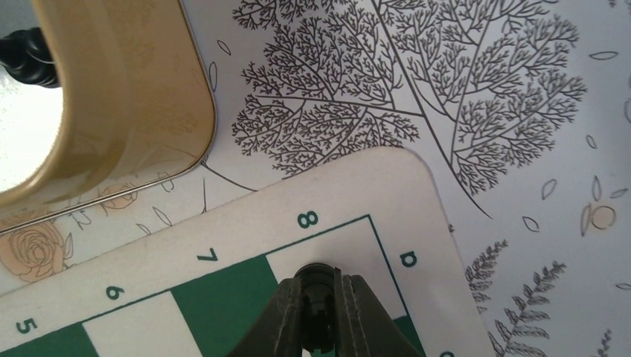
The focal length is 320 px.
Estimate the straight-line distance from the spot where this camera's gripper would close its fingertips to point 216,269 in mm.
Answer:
39

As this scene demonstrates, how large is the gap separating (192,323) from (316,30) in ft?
0.352

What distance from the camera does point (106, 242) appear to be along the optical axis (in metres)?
0.112

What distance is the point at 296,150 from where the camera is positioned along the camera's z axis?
103 millimetres

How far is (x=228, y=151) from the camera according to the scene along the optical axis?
0.343 ft

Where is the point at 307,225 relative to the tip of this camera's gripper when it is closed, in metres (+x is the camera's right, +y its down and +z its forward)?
(-0.005, -0.019, 0.010)

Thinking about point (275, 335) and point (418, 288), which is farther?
point (418, 288)

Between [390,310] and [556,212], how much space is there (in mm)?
62

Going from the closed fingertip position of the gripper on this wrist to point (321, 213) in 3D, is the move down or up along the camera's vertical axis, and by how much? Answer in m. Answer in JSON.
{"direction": "up", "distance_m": 0.023}

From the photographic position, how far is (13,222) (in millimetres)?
113

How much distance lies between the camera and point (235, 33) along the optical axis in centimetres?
9.9

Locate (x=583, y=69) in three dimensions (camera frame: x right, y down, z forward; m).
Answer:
(0.080, -0.033, 0.094)

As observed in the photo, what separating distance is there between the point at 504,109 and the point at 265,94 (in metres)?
0.074

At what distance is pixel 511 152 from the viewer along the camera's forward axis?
0.099m

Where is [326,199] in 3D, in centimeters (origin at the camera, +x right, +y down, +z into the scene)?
(0.3, 0.6, 10.4)

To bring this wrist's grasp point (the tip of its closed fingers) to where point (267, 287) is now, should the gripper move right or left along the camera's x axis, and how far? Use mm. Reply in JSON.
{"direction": "left", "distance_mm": 19}

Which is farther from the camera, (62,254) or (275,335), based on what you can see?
(62,254)

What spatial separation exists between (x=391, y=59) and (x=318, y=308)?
0.077 m

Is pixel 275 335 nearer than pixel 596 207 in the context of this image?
Yes

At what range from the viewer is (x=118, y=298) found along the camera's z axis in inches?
4.45

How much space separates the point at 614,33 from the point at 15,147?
0.192m

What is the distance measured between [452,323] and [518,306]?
2.2 centimetres

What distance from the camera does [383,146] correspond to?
10.1 cm

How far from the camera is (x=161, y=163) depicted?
8.7cm

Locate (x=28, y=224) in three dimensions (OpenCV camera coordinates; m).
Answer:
(-0.103, 0.016, 0.113)
